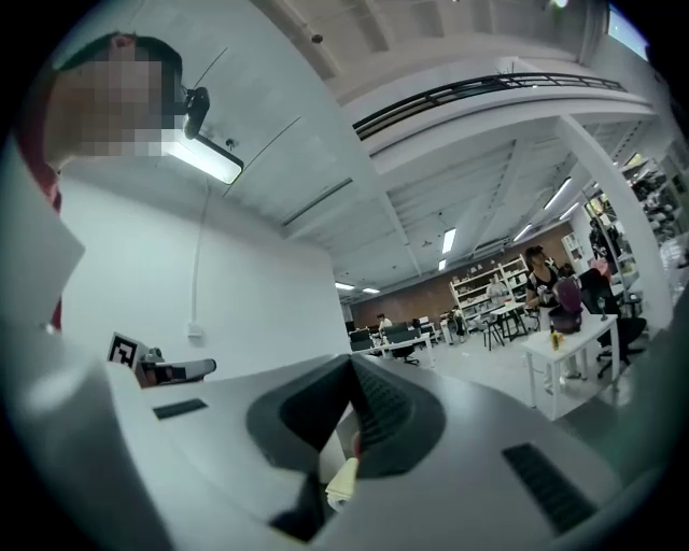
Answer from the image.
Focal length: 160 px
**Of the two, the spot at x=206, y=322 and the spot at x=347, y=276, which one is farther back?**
spot at x=347, y=276

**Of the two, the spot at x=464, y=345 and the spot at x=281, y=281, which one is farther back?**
spot at x=464, y=345

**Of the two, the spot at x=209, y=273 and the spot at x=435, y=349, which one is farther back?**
spot at x=435, y=349

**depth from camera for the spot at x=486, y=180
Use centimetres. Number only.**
186

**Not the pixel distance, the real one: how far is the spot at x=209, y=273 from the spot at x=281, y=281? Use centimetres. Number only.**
75

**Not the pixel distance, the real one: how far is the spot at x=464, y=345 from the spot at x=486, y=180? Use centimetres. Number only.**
420

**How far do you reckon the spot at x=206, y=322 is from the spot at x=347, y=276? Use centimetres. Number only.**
377

